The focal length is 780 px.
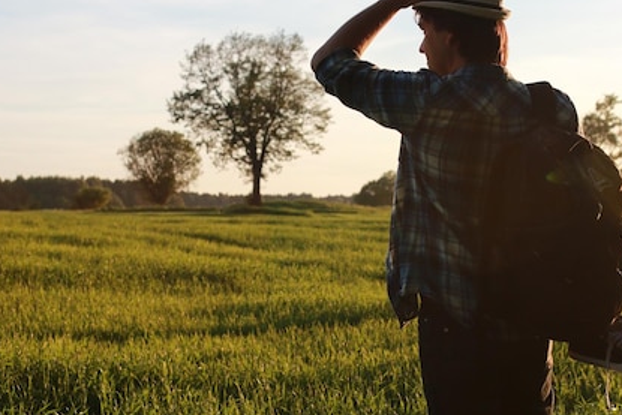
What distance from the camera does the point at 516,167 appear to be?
2.52 metres

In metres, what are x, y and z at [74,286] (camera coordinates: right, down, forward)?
(-3.39, 1.14, 11.23)

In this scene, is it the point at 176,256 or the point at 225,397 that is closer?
the point at 225,397

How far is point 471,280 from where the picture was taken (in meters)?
2.59

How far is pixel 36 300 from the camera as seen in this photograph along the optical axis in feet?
31.6

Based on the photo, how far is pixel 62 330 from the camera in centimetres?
818

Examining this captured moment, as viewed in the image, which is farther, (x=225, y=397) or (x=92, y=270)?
(x=92, y=270)

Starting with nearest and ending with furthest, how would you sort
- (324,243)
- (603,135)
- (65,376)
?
(65,376) → (324,243) → (603,135)

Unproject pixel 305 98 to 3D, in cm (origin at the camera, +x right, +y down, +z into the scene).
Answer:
(-42, -774, 5523)

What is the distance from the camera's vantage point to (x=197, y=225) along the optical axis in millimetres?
24784

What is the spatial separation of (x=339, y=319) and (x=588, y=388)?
12.2ft

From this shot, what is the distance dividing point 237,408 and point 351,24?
10.3 ft

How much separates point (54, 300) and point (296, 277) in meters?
4.33

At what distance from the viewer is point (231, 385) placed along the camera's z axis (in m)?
5.91

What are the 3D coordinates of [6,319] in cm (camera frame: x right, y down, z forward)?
(-329, 121, 847)

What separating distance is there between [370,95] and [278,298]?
7.88 metres

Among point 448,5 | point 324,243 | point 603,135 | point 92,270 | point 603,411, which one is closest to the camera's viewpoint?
point 448,5

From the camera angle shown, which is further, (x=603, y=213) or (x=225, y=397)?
(x=225, y=397)

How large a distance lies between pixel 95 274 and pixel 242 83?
44.6m

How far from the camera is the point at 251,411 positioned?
497 cm

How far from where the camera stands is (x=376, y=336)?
7.83 metres

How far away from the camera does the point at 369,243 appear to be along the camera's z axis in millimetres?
20194

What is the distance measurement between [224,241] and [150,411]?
14168 millimetres
